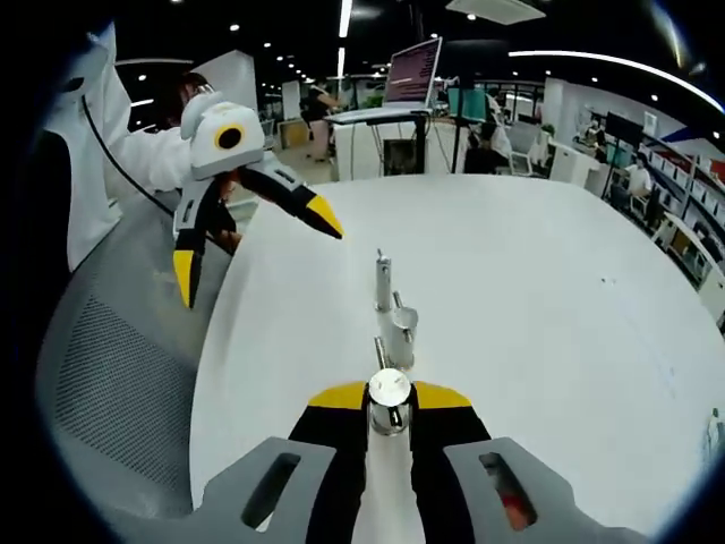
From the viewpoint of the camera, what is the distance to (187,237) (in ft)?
0.511

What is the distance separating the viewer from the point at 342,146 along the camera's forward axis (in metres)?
1.898

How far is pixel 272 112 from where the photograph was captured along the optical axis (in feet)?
12.948

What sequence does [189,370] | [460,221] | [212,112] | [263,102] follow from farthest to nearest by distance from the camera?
1. [263,102]
2. [460,221]
3. [189,370]
4. [212,112]

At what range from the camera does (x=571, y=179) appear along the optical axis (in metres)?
2.183

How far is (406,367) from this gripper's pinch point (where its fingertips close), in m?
0.077

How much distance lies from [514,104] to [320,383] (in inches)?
230.99

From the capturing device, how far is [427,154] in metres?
1.887

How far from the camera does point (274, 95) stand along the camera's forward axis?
373.1cm

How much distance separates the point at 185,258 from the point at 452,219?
397 millimetres

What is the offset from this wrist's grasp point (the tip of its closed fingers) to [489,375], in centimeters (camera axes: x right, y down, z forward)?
(9.8, 2.7, 6.3)

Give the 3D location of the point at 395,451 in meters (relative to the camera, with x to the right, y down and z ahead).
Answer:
(0.014, 0.130, 0.145)

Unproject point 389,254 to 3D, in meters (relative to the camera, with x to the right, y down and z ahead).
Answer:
(0.016, -0.032, 0.327)

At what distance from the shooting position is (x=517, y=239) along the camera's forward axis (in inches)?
14.01

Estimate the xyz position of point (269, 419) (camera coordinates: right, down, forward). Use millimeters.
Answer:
(-91, 119, 161)

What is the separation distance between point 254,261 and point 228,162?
0.578ft

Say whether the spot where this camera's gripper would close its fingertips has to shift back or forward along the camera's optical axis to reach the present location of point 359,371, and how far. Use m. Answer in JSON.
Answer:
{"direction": "forward", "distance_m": 0.075}

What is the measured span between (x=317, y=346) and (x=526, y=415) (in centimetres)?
20.5

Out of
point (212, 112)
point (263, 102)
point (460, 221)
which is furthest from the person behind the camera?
point (263, 102)

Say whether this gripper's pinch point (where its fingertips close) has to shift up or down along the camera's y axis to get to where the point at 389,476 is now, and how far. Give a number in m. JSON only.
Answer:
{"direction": "down", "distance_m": 0.082}

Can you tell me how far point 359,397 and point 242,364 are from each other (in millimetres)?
168

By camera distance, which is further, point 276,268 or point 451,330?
point 276,268

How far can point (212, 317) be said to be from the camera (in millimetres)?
244

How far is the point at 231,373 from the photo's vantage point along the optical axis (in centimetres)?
19.2

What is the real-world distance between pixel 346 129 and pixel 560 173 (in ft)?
9.219

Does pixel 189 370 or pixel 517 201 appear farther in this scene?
pixel 517 201
